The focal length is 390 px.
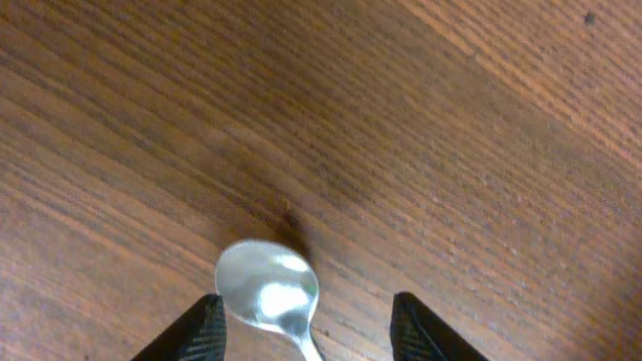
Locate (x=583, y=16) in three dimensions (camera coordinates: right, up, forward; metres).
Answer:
(0.081, 0.050, 0.120)

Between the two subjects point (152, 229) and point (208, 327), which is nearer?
point (208, 327)

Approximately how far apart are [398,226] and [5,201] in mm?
119

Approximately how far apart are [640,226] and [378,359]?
0.097 m

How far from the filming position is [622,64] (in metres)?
0.123

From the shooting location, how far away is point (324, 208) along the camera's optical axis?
4.76 inches

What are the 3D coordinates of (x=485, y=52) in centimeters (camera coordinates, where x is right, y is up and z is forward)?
(5.0, 3.9, 11.9)

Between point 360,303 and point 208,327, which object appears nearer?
point 208,327

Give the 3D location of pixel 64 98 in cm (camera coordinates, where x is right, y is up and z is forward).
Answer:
(-7.5, 2.4, 11.1)

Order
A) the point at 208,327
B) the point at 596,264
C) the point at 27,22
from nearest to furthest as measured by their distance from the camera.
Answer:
1. the point at 208,327
2. the point at 27,22
3. the point at 596,264

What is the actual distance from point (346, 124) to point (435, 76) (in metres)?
0.031

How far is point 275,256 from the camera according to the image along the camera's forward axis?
0.115 metres

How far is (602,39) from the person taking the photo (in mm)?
121

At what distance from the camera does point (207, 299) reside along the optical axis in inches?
3.47

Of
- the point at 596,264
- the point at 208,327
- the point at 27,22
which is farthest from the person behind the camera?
the point at 596,264

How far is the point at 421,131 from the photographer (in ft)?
0.396

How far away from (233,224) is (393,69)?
2.65 inches

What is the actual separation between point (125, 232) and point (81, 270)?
0.72 inches

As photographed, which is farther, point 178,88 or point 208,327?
point 178,88

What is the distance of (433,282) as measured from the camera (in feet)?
0.413

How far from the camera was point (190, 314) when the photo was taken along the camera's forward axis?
7.9cm

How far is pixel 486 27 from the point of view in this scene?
11.8 cm

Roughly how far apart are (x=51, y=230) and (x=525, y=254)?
0.488ft
